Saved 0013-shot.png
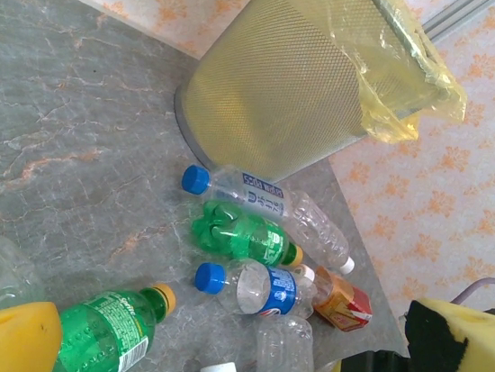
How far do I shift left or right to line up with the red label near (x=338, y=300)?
Right: 145 mm.
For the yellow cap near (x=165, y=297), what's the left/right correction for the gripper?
Left: 57 mm.
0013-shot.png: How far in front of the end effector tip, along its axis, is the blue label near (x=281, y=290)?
232 mm.
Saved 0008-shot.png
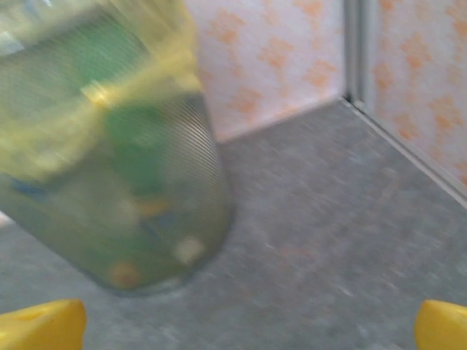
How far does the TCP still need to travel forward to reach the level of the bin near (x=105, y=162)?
146 mm.
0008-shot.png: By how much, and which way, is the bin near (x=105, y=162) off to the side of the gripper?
Left: 102 mm.
